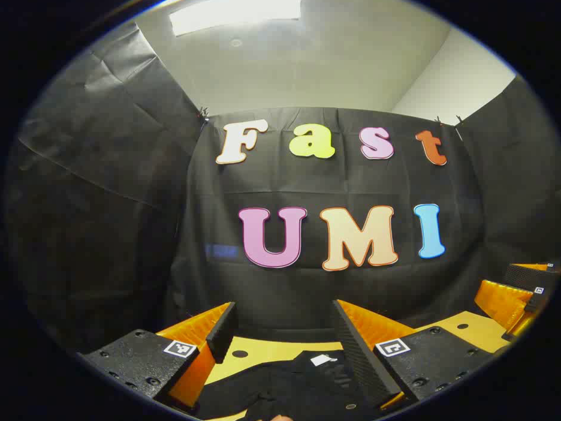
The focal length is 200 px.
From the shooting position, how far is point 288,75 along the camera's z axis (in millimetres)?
1599

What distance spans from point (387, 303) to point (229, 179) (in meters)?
0.999

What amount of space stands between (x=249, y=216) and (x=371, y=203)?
0.546 metres

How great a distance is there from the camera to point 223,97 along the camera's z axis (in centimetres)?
201.3

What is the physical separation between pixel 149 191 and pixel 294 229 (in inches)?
25.17

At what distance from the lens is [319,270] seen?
0.718m

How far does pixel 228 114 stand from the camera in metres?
1.085

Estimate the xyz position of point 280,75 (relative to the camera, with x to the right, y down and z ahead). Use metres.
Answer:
(-0.018, -1.698, 1.612)

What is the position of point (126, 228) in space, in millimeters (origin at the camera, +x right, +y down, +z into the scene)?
(-545, 72, 504)

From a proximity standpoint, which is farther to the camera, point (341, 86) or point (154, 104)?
point (341, 86)

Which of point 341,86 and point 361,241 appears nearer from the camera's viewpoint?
point 361,241

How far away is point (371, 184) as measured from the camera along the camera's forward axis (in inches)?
30.66

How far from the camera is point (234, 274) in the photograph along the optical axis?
0.783 meters

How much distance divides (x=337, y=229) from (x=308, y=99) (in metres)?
2.049

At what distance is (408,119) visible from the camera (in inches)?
32.80

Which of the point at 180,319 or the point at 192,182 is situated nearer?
the point at 180,319

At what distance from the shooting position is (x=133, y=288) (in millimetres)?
478
